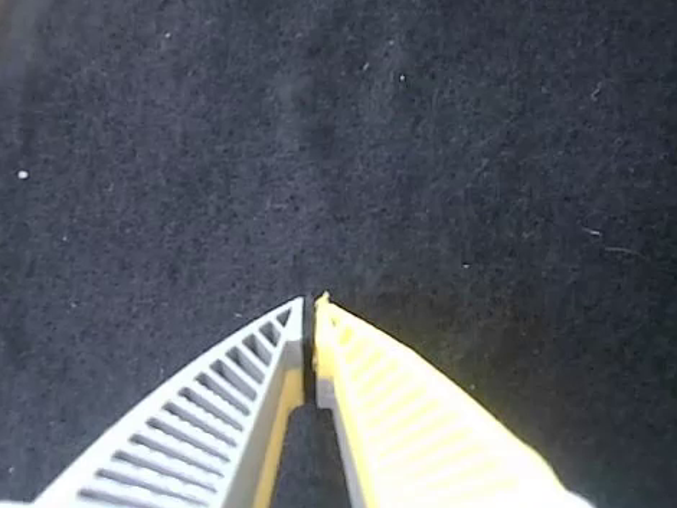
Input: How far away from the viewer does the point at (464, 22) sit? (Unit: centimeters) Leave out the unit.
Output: 13.8
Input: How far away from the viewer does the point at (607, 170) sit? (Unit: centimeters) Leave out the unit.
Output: 13.3
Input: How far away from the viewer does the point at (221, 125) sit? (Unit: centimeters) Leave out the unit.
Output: 14.5
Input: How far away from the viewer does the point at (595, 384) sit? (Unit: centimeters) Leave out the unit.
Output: 13.3
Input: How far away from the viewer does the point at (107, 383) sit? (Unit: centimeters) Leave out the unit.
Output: 14.8
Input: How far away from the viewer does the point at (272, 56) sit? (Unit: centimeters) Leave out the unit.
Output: 14.4
